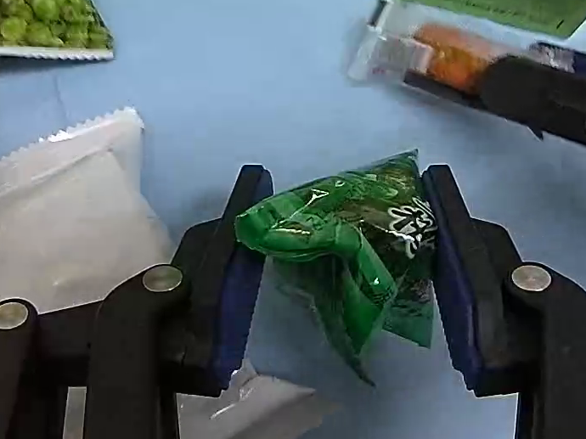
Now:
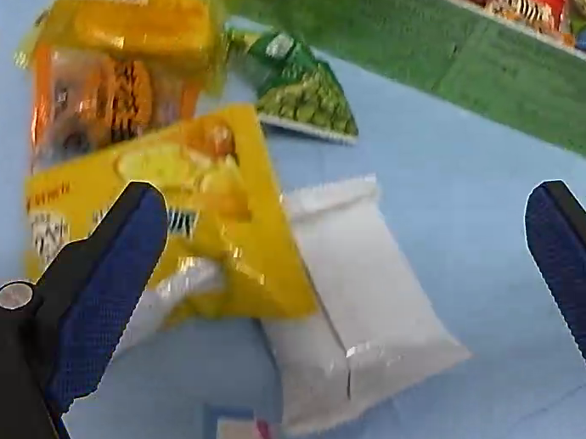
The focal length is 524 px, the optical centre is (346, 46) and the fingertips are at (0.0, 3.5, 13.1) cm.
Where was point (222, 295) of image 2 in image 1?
out of view
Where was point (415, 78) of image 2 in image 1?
out of view
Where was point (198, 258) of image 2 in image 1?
out of view
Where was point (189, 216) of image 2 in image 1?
out of view
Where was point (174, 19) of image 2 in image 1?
out of view
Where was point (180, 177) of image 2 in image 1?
out of view
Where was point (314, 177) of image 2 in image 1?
[43, 128]
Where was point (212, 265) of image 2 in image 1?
out of view
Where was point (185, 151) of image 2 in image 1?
out of view
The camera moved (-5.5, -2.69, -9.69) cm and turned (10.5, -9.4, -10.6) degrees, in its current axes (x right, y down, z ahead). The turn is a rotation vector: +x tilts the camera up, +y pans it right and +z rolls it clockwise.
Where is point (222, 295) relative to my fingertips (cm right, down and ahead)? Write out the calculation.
In image 1: out of view, so can't triangulate
Depth by eye ≈ 16.8 cm
Right of the camera ≈ -4.4 cm
Down from the camera ≈ 8.9 cm
Offset = (right, down, depth) - fingertips = (-4.4, 8.9, 16.8) - (0.0, 3.5, 13.1) = (-4.4, 5.4, 3.7) cm
Between the fingers? no
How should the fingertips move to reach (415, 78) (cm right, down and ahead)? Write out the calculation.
In image 1: out of view, so can't triangulate
Depth by eye ≈ 29.0 cm
Right of the camera = (x - centre x) × depth / focal length = (415 - 346) × 29.0 / 524 = 3.8 cm
Down from the camera = (y - centre y) × depth / focal length = (78 - 46) × 29.0 / 524 = 1.8 cm
Offset = (right, down, depth) - fingertips = (3.8, 1.8, 29.0) - (0.0, 3.5, 13.1) = (3.8, -1.7, 15.9) cm
Between the fingers? no
